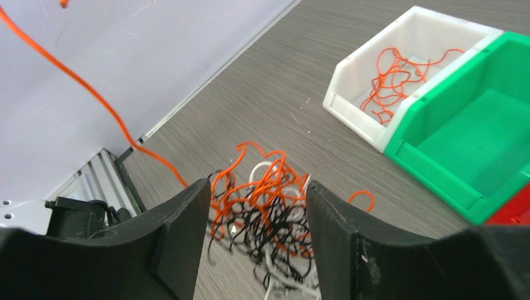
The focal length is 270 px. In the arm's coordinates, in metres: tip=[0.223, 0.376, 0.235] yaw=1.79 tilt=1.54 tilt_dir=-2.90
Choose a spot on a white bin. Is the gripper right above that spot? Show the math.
White bin: at (425, 32)
Where the gripper would land: (330, 276)
Offset right in the picture ≈ 0.192 m
Offset up in the picture ≈ 0.287 m
Picture right, in the arm's axes = (cos(yaw), sin(yaw)) = (cos(1.79), sin(1.79)) = (-0.217, 0.976)
Picture up, in the arm's axes = (-sin(yaw), cos(yaw)) = (-0.976, -0.217)
Move = offset right × picture right + offset up × picture up = 0.192 × (-0.217, 0.976) + 0.287 × (-0.976, -0.217) = (-0.322, 0.125) m
Goal = tip + move = (0.223, 0.376) + (-0.322, 0.125) = (-0.099, 0.501) m
Length of the move = √((-0.322)² + 0.125²) = 0.345 m
Lined up (within 0.02 m)? 0.345 ≥ 0.02, so no
